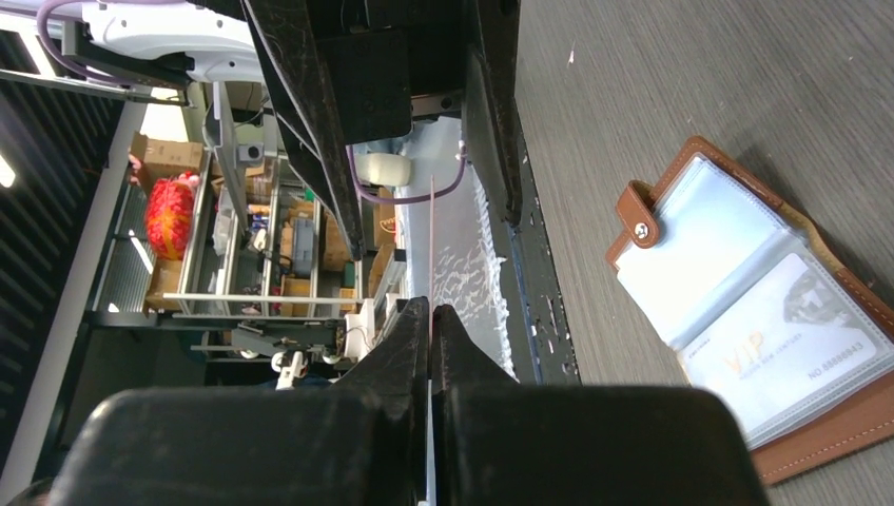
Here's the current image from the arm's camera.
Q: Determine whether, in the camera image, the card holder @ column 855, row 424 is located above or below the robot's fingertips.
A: below
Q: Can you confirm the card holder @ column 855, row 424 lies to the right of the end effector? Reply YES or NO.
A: YES
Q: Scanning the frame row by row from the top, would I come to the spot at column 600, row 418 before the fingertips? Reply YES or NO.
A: NO
